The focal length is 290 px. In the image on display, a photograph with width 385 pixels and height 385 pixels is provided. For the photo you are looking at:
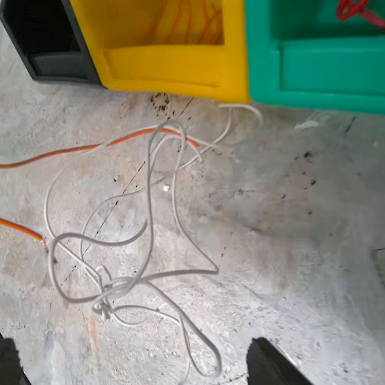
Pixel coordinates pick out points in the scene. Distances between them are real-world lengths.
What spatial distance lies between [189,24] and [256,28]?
10.2cm

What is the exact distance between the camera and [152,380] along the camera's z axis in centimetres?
20.2

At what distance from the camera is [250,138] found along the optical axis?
0.190m

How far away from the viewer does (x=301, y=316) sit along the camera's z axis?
16.5cm

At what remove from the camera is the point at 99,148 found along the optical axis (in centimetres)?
25.6

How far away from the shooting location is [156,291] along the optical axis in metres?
0.209

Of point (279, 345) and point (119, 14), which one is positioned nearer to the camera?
point (279, 345)

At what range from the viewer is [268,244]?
0.178 m

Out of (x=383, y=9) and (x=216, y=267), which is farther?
(x=216, y=267)

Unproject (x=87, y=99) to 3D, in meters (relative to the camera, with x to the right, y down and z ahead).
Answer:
(-0.107, -0.089, 0.277)

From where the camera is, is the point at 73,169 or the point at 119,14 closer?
the point at 119,14

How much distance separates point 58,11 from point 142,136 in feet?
0.561

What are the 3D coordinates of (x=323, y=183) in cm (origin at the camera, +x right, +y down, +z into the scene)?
(6.5, -0.5, 16.9)

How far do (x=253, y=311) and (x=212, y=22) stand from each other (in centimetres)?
17.9

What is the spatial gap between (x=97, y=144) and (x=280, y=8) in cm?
18.0

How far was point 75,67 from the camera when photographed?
0.229 m

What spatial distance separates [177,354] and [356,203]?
0.135m

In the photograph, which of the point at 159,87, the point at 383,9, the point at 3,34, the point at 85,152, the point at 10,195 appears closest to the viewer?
the point at 383,9

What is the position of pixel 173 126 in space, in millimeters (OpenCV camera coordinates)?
(-15, -47, 219)

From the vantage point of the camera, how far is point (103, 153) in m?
0.255

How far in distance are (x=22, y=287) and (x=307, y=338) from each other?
11.09 inches

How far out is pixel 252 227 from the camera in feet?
0.599

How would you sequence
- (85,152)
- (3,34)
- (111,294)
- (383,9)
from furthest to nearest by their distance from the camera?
(3,34) > (85,152) > (111,294) > (383,9)
